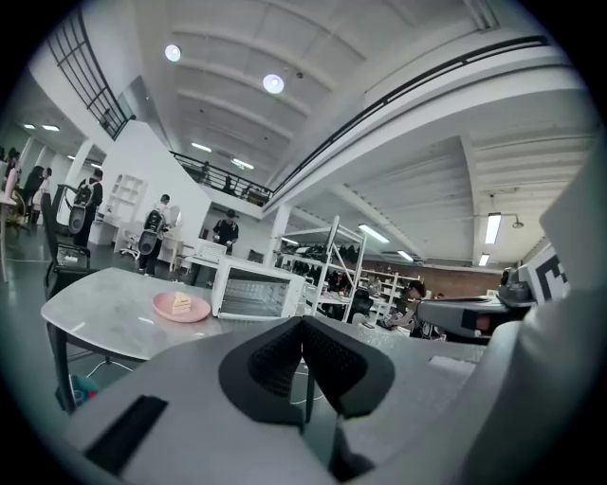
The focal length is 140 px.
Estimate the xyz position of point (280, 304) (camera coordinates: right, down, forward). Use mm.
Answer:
(-120, 329, 740)

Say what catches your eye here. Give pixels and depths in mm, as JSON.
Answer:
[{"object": "white toaster oven", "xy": [258, 291], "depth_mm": 855}]

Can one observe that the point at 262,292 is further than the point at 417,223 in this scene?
No

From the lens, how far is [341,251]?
2.17m

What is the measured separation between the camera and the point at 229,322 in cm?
53.6

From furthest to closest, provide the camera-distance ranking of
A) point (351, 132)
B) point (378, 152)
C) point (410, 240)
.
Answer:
point (410, 240), point (351, 132), point (378, 152)

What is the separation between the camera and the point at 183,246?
286.3cm

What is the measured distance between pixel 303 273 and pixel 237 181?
434.6cm

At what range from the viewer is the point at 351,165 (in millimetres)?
1561

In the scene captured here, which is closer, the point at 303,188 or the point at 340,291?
the point at 340,291

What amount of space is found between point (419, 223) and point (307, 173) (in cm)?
276.8

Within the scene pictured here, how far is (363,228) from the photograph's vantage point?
123.06 inches

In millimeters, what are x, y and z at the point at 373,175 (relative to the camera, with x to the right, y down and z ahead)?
(1092, -1061, 1961)

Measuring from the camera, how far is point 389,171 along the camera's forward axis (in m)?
1.77

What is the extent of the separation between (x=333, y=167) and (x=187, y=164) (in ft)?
17.17

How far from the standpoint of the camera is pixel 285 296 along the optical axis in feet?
2.38

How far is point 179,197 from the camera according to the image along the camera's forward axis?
2.76 metres

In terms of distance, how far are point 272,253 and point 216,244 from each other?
4.756 feet
